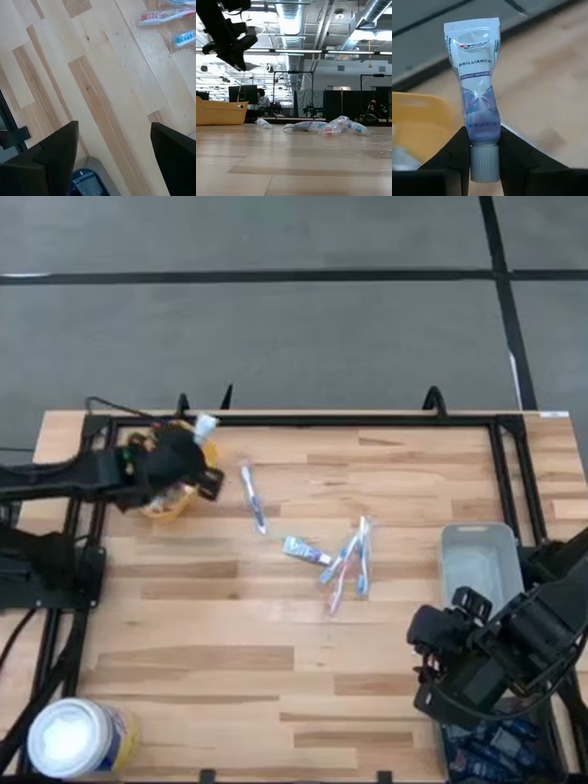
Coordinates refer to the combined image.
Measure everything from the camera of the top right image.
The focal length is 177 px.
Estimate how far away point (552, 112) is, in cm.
29.3
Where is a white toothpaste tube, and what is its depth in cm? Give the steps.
Location: (478, 89)
Endpoints: (471, 20), (477, 182)
Apparent size = sqrt((477 - 471)**2 + (182 - 20)**2) = 162 px
Actual size ~ 8.7 cm
Distance = focal length * actual size / apparent size = 177 * 8.7 / 162 = 9.5 cm
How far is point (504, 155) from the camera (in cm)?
7.9
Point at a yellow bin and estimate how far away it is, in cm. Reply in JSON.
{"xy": [409, 122], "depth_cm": 30.2}
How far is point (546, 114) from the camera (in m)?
0.293
